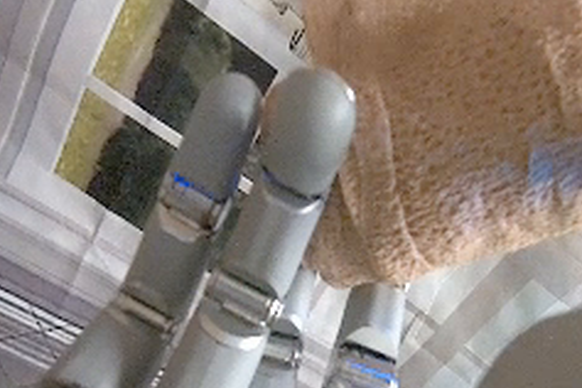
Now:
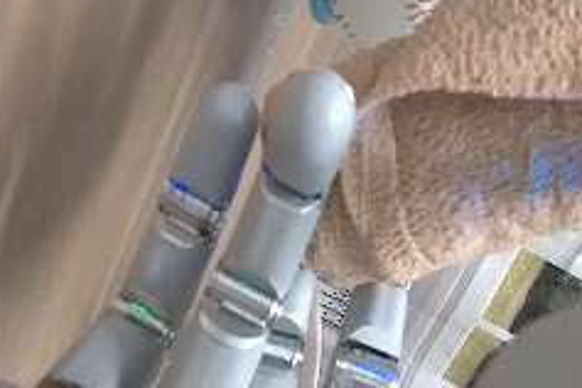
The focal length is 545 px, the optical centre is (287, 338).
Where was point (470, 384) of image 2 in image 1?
[92, 183]
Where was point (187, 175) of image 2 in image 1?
moved
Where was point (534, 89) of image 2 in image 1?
moved
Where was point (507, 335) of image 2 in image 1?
[132, 108]
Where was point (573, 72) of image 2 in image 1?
moved
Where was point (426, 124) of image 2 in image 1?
moved
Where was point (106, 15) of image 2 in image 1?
out of view
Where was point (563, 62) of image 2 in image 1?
moved
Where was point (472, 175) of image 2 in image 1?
moved
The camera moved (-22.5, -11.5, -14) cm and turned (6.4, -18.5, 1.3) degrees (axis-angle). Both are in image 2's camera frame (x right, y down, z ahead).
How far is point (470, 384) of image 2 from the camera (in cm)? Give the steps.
In image 1: (92, 183)
Lens distortion: small, but non-square pixels can throw off triangulation
Estimated depth ≈ 64.0 cm
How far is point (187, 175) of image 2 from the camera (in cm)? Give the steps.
In image 1: it moved, so can't triangulate
Estimated depth ≈ 11.2 cm
